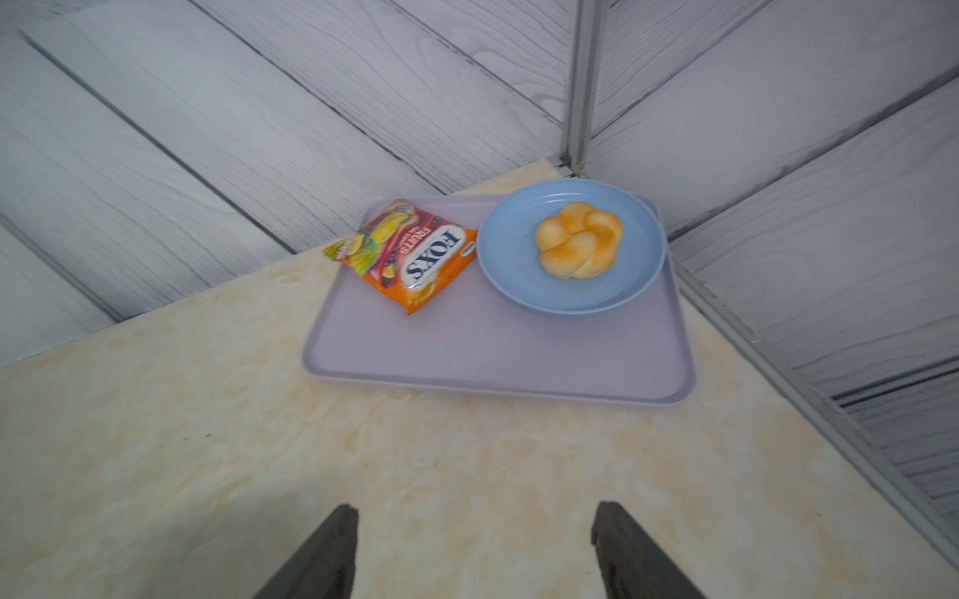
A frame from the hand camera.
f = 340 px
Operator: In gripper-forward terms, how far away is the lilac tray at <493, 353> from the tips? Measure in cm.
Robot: about 21.1 centimeters
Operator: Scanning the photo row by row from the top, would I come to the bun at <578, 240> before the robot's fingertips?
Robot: yes
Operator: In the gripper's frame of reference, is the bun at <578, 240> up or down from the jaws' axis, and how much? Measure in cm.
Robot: up by 0.4 centimeters
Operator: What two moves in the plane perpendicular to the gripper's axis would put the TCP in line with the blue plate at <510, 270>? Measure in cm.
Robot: right by 3.5 centimeters, down by 3.0 centimeters
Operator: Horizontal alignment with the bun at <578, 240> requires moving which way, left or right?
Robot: right
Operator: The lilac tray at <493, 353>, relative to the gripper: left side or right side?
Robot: right
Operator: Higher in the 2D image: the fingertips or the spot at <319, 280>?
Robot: the spot at <319, 280>
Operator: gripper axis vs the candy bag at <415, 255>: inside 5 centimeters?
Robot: no
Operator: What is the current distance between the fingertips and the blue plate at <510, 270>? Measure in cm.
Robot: about 28.5 centimeters
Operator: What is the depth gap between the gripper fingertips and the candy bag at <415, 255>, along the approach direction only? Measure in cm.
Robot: about 28.8 centimeters
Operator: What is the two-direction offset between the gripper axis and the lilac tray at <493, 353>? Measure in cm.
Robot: right by 1.5 centimeters, down by 8.2 centimeters
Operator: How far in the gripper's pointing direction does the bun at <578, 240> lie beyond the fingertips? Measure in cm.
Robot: about 26.8 centimeters
